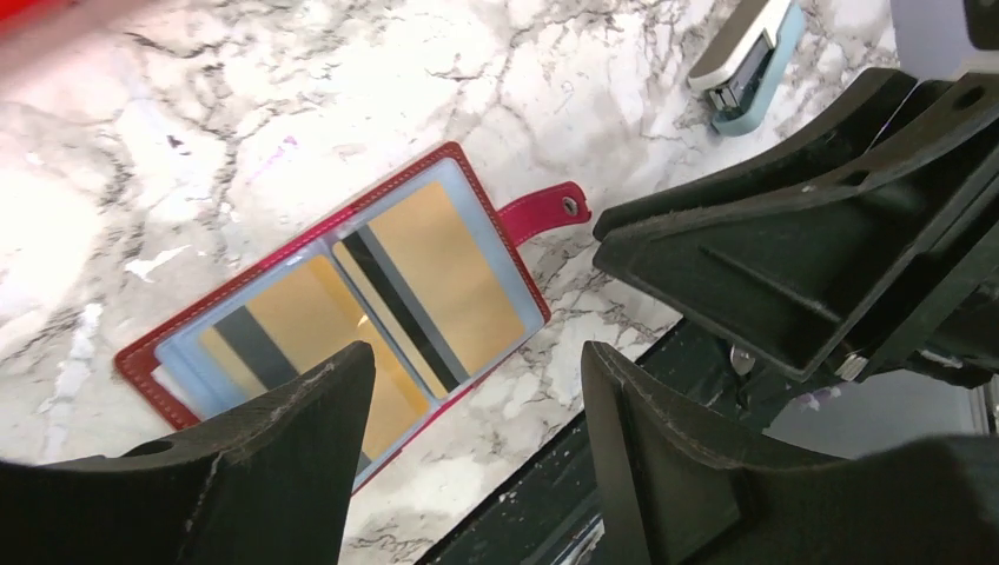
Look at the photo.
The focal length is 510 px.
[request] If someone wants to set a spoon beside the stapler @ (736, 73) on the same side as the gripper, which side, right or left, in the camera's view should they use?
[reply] left
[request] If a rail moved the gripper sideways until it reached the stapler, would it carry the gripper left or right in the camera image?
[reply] right
